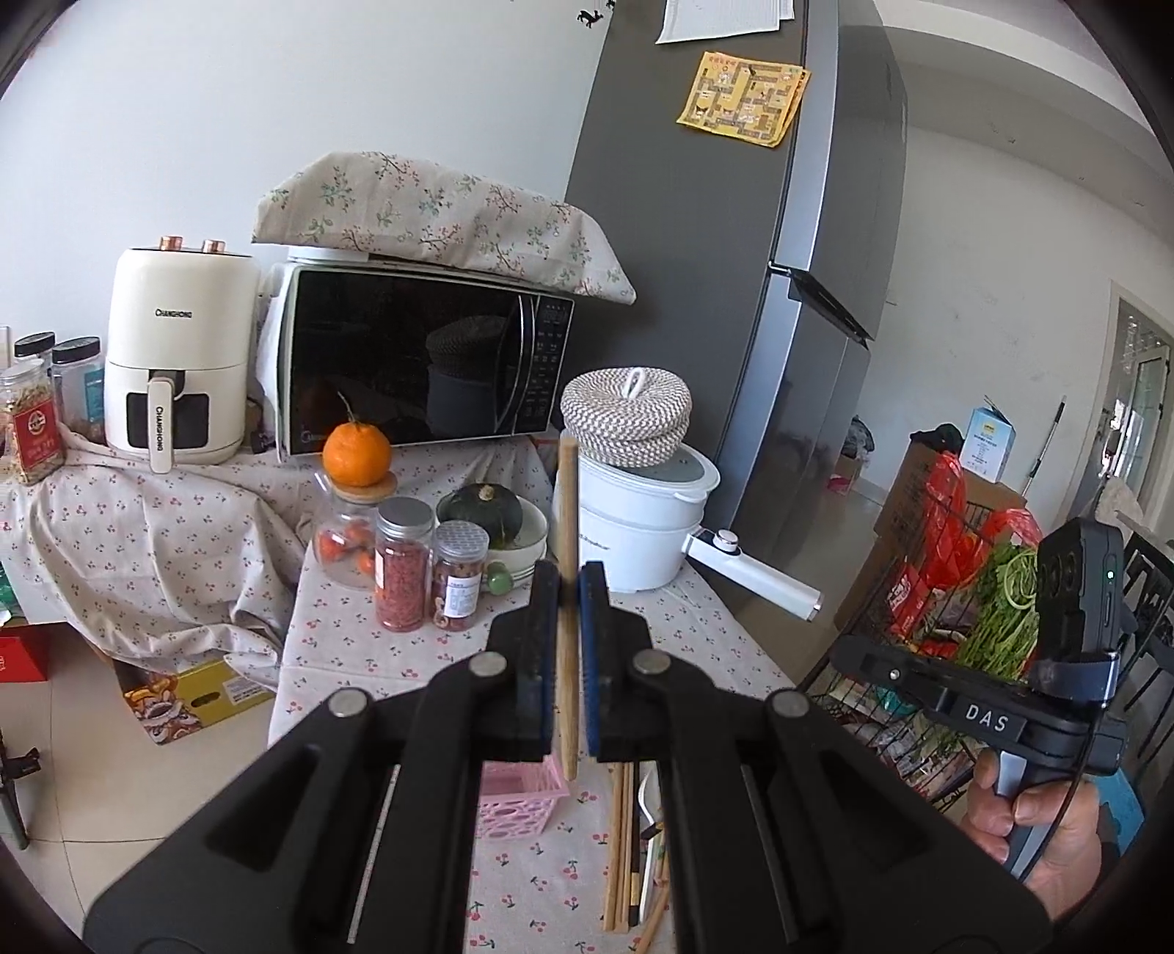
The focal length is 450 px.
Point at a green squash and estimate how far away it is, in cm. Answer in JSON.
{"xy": [486, 505], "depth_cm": 56.1}
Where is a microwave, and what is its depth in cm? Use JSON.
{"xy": [425, 352], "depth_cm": 59.1}
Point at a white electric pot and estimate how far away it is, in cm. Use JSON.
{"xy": [637, 518], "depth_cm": 56.3}
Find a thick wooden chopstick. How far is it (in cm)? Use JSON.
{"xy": [572, 710], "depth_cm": 12.6}
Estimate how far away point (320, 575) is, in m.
0.492
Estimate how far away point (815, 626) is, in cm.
112.2
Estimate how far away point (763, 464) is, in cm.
74.4
